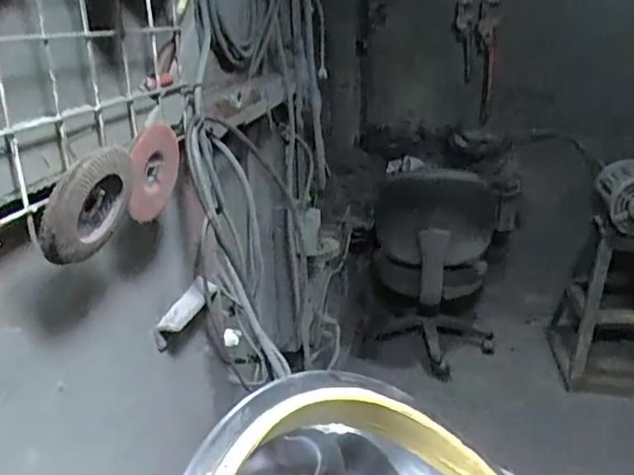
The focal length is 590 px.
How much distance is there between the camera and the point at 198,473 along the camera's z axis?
10.80 inches

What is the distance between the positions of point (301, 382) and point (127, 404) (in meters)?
0.360

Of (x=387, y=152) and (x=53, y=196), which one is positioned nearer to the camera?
(x=53, y=196)

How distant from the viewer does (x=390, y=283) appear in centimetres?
201.9

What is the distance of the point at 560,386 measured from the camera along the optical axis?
1.962 metres

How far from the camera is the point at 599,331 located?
2006 millimetres

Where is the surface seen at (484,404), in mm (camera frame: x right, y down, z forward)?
(560, 560, 1993)

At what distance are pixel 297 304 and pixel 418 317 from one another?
90.2 cm

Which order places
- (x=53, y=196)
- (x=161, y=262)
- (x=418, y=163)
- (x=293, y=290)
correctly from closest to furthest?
1. (x=53, y=196)
2. (x=161, y=262)
3. (x=293, y=290)
4. (x=418, y=163)

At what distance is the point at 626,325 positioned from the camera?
1.974m

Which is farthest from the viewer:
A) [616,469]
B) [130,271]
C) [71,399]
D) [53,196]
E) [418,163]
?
[418,163]

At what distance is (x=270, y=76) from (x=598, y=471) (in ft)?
4.352

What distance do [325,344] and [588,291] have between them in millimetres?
957

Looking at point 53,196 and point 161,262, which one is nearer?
point 53,196

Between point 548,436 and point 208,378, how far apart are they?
1.504 m

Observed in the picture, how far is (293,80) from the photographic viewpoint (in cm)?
128.8

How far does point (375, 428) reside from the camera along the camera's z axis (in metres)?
0.457

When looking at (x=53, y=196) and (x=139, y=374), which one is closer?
(x=53, y=196)

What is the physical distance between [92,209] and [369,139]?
65.96 inches

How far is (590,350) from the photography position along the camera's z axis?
2043 millimetres

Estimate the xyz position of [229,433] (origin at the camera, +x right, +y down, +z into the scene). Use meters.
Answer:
(-0.046, 0.103, 0.312)

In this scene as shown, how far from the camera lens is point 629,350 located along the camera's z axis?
2.040 meters

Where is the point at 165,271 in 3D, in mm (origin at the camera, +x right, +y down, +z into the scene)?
(-181, 41, 711)
